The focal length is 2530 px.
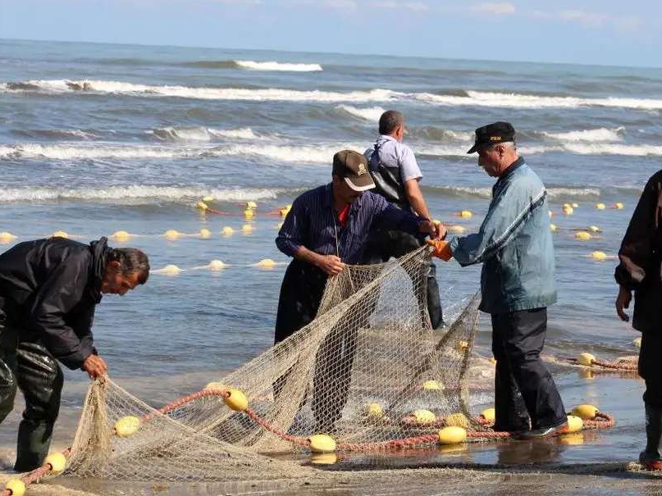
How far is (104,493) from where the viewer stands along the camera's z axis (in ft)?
35.0

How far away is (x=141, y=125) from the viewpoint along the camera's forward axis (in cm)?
5557

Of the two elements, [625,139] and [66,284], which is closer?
[66,284]

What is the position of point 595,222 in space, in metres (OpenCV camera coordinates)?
(3.78, -0.36, 36.16)

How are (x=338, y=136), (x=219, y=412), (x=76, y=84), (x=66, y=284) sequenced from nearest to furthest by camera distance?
(x=66, y=284)
(x=219, y=412)
(x=338, y=136)
(x=76, y=84)

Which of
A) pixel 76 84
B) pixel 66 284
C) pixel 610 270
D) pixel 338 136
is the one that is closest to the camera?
pixel 66 284

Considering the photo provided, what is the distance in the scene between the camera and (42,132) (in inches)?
1957

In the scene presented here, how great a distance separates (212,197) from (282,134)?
19.8m

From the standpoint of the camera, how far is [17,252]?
10933mm

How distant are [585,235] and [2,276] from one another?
22027 mm

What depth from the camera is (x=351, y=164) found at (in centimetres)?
1257

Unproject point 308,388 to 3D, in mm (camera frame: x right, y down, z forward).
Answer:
(-116, 732, 13229)

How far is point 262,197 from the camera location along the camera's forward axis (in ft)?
125

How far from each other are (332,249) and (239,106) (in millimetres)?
52401

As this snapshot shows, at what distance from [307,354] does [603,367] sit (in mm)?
5026

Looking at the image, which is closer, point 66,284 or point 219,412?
point 66,284

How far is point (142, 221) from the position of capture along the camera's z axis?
3239 centimetres

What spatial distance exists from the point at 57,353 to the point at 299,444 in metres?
2.31

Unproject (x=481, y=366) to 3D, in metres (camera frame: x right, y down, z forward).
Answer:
(1.03, 0.81, 17.28)

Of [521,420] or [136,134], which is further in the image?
[136,134]

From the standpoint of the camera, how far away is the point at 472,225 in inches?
1322

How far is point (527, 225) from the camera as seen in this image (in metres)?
12.2

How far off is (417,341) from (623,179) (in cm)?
3448
